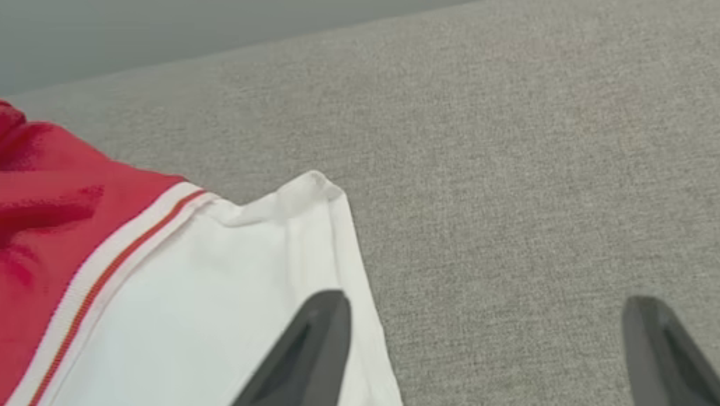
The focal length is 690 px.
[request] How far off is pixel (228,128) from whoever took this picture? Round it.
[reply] 0.33 metres
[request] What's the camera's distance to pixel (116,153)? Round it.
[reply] 0.33 metres
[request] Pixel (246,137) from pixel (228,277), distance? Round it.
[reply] 0.10 metres
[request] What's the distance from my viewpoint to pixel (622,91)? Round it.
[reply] 0.27 metres
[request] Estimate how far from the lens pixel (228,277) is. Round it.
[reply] 0.24 metres
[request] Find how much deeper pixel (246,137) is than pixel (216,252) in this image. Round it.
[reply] 0.07 metres
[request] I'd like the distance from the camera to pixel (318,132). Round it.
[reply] 0.30 metres
